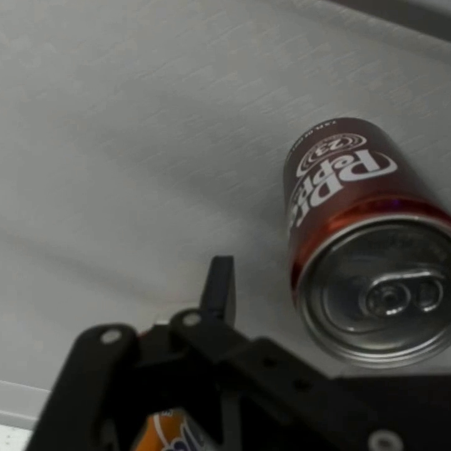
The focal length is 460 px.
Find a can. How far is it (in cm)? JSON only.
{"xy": [385, 274], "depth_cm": 13.1}
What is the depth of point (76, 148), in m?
0.222
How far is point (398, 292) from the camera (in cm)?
13.4
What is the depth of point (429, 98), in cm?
21.1
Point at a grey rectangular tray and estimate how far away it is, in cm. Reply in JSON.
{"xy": [84, 126], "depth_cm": 21.7}
